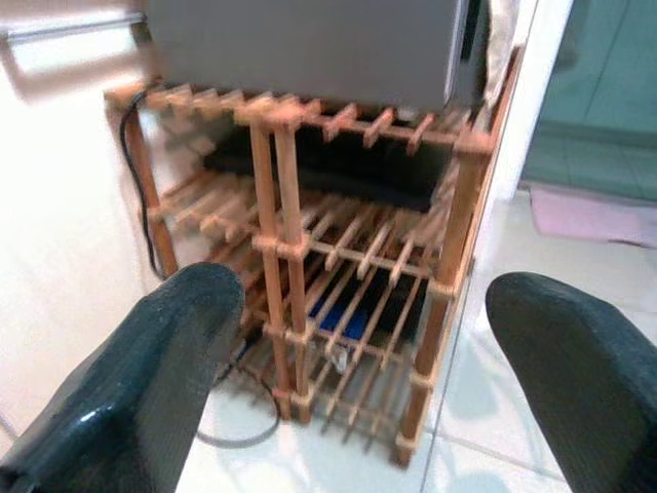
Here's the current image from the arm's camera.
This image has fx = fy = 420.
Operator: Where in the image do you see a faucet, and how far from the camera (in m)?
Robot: not in view
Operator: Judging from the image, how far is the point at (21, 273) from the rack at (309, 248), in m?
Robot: 0.359
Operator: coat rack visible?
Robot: no
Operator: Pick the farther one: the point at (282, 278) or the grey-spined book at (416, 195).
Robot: not in view
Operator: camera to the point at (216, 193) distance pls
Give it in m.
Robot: 0.708
